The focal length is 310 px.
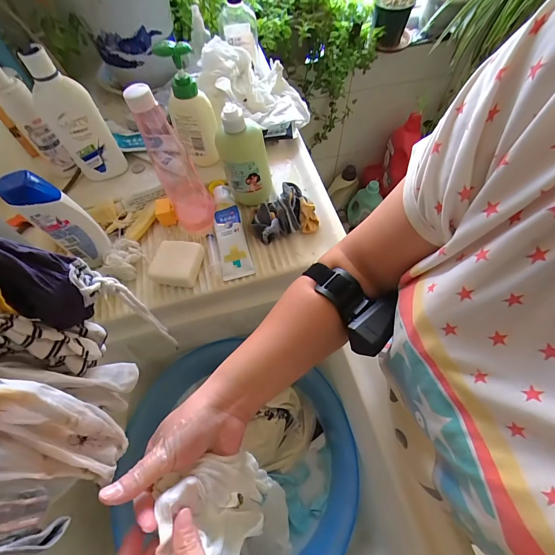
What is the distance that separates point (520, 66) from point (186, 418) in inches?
13.35

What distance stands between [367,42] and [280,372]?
1336 mm

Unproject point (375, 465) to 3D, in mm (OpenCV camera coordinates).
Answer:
(141, 273, 442)

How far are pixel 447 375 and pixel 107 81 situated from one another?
0.87 meters

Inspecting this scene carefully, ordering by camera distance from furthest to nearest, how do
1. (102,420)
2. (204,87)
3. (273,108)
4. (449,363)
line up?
1. (273,108)
2. (204,87)
3. (102,420)
4. (449,363)

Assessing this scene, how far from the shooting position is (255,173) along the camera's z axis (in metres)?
0.45

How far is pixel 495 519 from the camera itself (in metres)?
0.20

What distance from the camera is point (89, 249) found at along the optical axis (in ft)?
1.50

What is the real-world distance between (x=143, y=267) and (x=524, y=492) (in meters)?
0.49

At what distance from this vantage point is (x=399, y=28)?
1.14 metres

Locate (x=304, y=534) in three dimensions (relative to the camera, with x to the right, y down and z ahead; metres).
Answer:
(0.041, 0.391, 0.464)

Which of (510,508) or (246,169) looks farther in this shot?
(246,169)

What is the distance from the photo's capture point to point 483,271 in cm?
19.7

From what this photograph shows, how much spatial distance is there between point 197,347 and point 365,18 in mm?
1257

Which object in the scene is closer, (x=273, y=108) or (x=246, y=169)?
(x=246, y=169)

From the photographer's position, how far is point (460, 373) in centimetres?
21.7

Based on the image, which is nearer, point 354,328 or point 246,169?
point 354,328

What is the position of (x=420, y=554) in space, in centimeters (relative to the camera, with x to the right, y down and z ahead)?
(16.5, 31.9, 35.1)

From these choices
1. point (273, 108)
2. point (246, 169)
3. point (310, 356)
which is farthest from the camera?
point (273, 108)

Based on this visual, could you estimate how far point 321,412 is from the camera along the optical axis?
0.55 metres

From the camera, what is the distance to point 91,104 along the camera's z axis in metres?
0.46

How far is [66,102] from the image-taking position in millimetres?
428

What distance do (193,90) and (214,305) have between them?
32.6 cm
